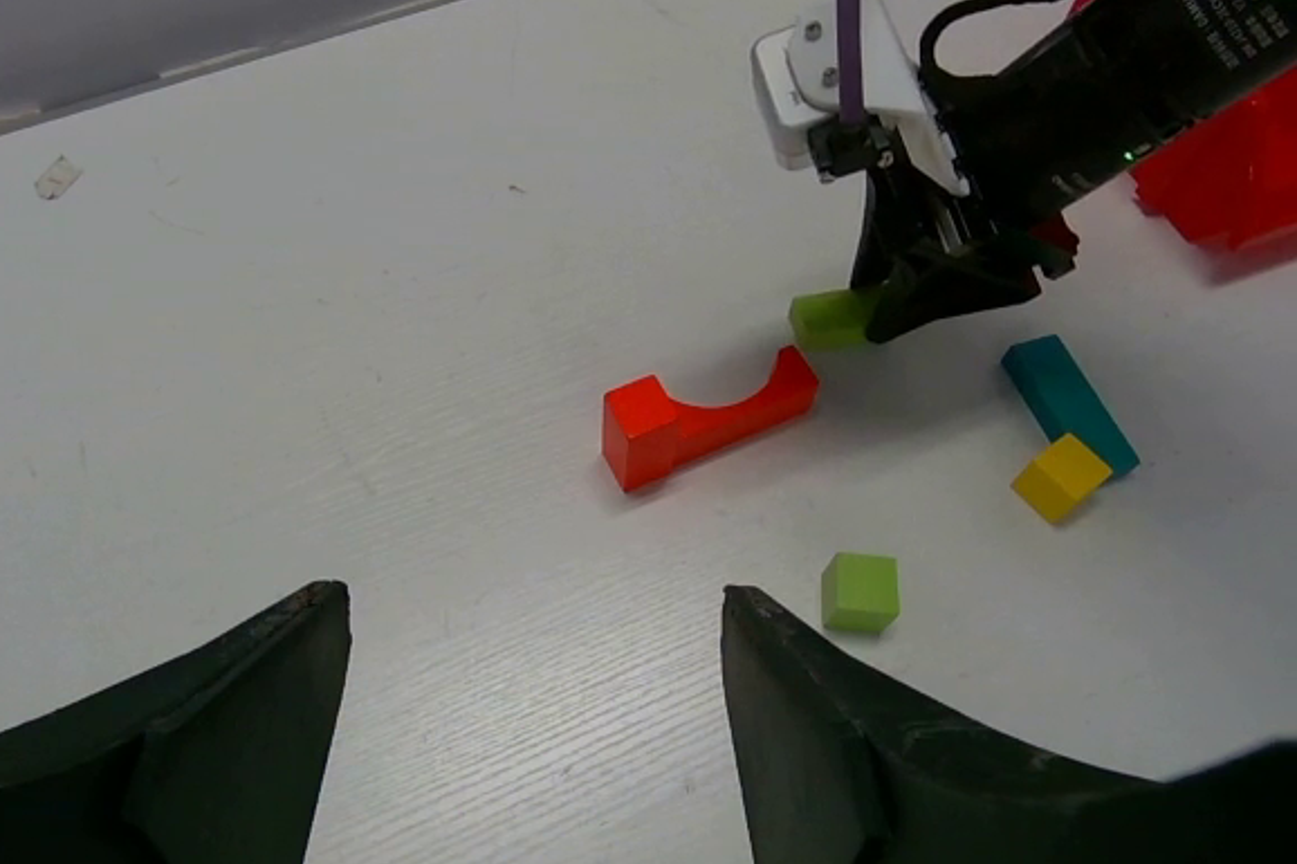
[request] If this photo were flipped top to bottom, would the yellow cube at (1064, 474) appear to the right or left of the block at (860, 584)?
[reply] right
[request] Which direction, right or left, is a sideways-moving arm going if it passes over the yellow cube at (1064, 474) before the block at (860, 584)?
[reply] left
